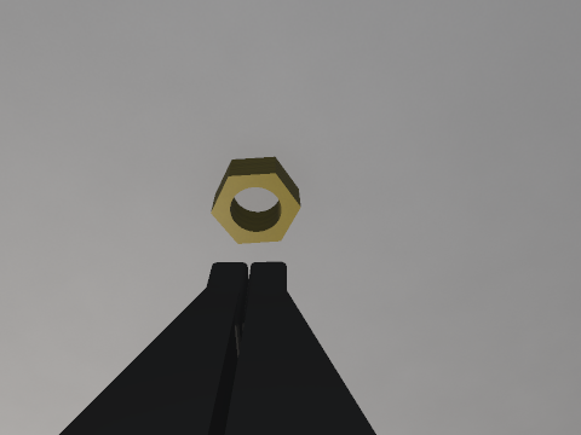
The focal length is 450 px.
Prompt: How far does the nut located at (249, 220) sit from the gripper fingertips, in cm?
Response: 3.7 centimetres.

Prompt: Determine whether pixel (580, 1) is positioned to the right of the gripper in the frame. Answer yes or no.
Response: Yes.

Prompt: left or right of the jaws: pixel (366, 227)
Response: Right.

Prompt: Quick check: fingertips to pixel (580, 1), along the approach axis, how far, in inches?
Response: 1.8 inches.

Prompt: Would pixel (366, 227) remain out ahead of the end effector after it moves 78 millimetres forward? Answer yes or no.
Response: No.

